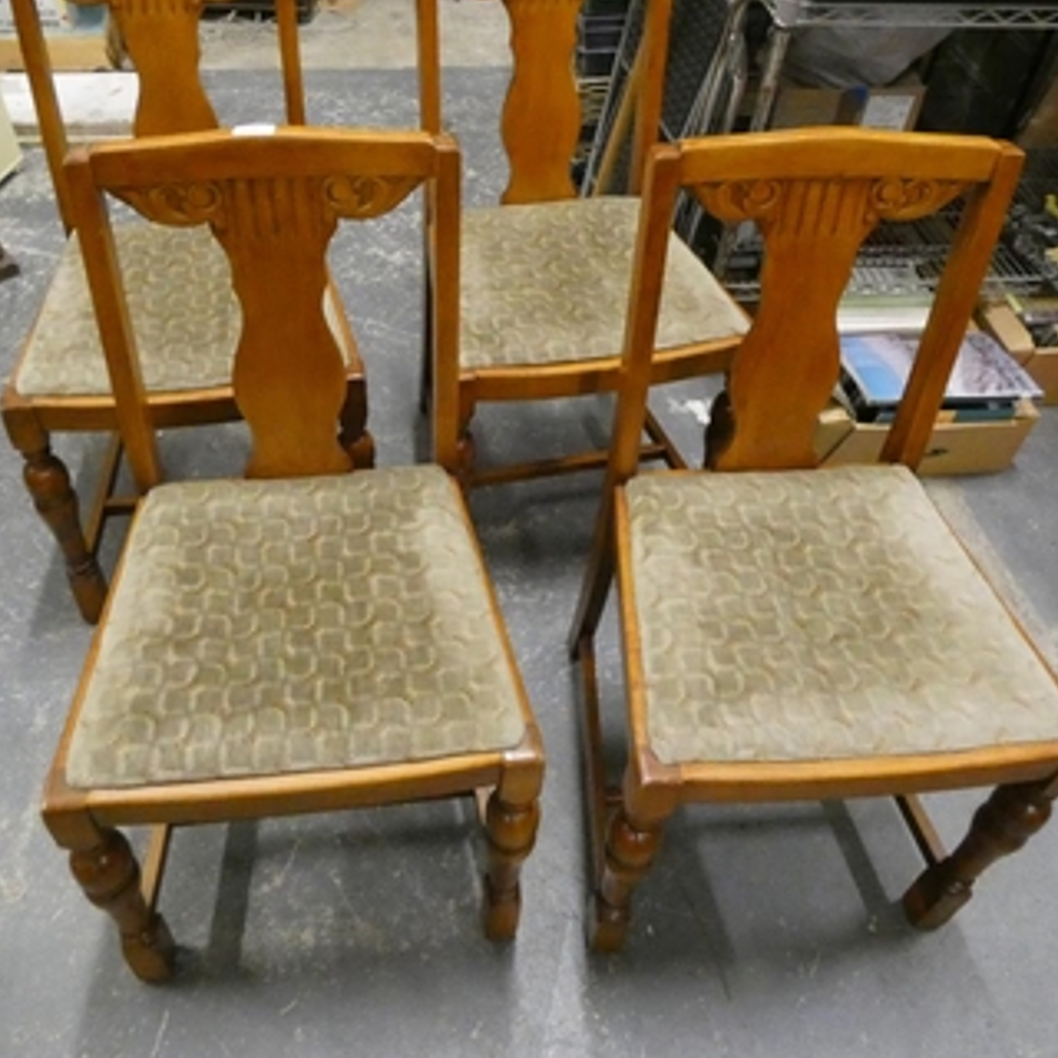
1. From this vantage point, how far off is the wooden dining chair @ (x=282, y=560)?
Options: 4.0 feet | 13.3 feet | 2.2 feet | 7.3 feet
4.0 feet
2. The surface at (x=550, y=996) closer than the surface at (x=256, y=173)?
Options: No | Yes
No
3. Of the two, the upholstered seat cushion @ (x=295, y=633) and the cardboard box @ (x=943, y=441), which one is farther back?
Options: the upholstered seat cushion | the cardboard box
the cardboard box
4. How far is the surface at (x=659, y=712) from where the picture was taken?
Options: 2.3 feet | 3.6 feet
3.6 feet
